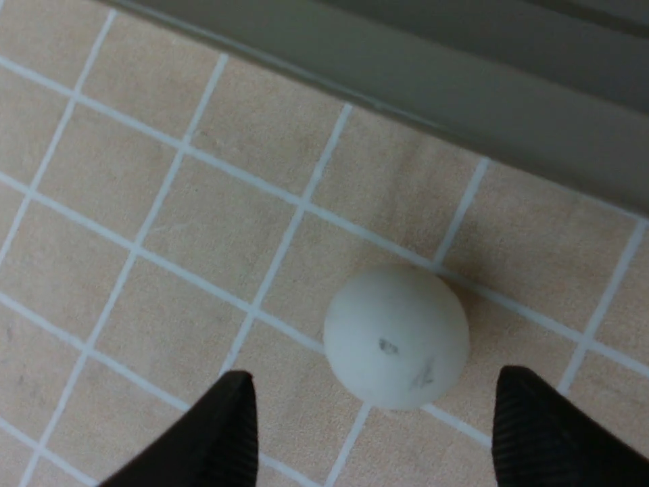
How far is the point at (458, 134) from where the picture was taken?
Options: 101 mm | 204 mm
101 mm
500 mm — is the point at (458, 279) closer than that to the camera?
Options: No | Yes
Yes
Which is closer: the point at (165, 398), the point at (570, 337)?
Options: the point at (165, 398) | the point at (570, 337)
the point at (570, 337)
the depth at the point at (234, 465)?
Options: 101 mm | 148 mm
101 mm
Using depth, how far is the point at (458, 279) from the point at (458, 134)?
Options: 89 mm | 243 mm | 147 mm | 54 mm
89 mm
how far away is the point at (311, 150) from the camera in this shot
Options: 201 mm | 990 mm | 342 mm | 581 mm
201 mm
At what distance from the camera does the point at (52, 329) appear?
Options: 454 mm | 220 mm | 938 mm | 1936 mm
220 mm
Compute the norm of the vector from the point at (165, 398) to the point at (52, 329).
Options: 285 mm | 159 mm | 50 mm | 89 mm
50 mm
